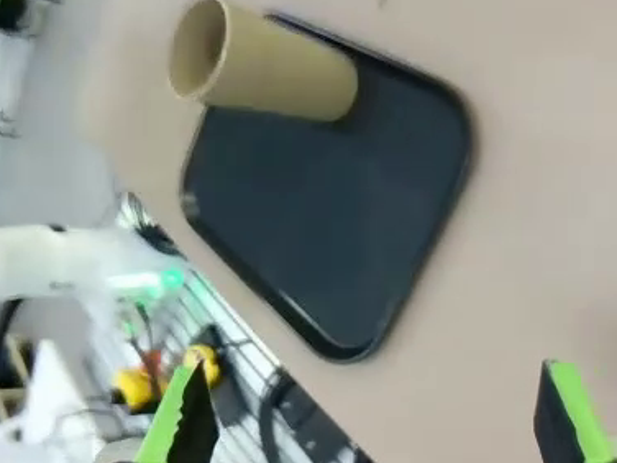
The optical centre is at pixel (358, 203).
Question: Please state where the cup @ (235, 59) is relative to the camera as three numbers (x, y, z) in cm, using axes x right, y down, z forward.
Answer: (-9.2, -10.9, 41.3)

